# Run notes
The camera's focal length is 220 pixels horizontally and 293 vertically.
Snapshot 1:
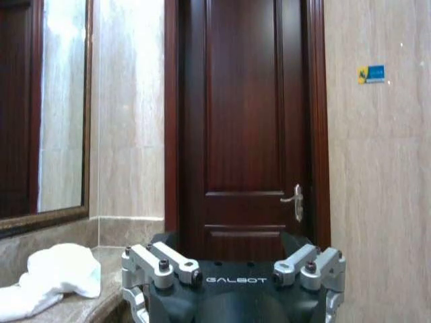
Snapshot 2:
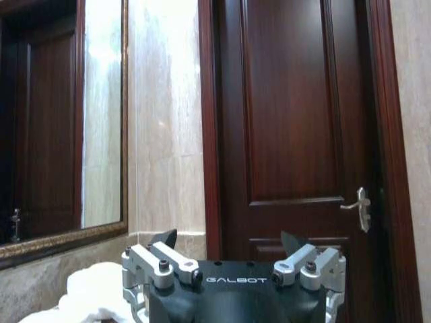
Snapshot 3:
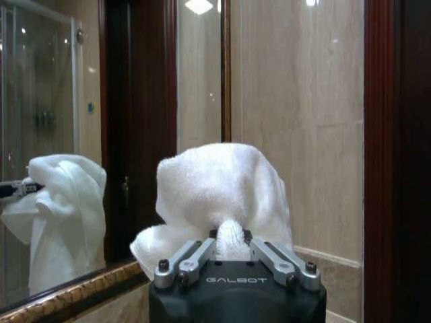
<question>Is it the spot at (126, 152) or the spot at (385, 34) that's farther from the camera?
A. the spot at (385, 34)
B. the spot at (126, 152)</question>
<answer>B</answer>
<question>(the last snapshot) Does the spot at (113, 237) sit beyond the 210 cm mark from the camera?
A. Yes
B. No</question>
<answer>B</answer>
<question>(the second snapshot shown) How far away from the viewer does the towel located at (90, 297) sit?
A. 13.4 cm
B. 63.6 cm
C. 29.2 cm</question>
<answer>B</answer>
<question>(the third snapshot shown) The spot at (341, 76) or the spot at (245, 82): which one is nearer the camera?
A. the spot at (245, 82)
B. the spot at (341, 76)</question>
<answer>B</answer>
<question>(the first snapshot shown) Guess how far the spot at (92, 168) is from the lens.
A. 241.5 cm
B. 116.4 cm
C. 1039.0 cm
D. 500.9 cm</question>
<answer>B</answer>
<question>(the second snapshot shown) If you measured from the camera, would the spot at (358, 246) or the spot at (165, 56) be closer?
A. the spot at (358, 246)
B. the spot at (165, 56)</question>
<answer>A</answer>
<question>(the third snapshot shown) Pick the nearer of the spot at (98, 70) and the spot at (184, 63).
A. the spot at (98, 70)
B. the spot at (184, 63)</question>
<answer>B</answer>
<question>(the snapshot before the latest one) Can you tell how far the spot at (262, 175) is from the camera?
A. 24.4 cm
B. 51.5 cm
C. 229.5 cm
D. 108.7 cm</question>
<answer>D</answer>
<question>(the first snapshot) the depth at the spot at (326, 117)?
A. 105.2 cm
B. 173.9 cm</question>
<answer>A</answer>
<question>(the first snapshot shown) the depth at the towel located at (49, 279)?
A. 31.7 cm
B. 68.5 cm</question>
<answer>B</answer>
